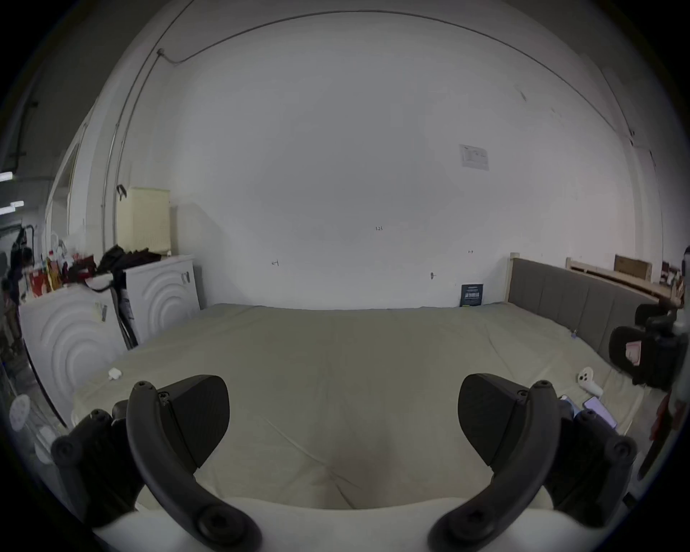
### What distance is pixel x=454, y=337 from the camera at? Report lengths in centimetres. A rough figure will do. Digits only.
77

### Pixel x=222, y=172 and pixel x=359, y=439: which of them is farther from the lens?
pixel x=222, y=172

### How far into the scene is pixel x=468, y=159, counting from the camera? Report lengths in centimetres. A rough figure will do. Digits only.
105

